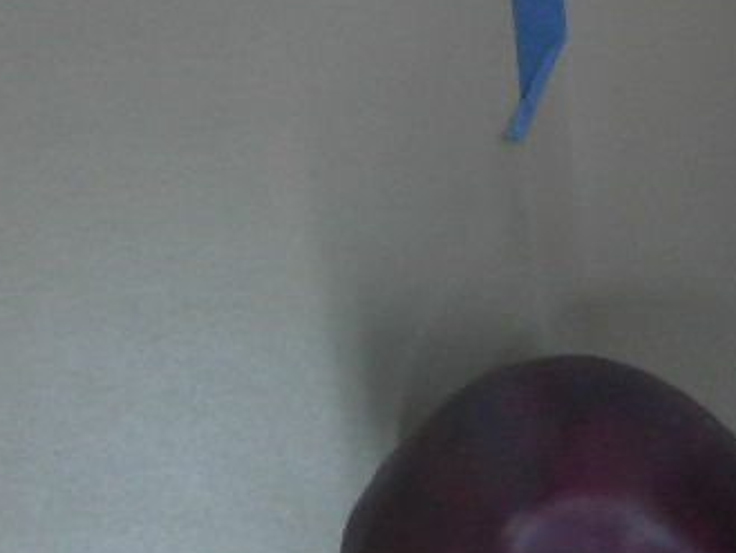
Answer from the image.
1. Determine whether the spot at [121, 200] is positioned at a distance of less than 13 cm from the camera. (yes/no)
No.
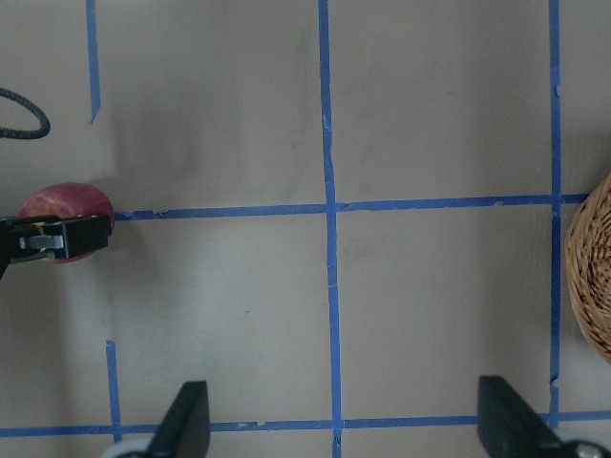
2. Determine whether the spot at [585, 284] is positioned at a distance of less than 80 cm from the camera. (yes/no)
Yes.
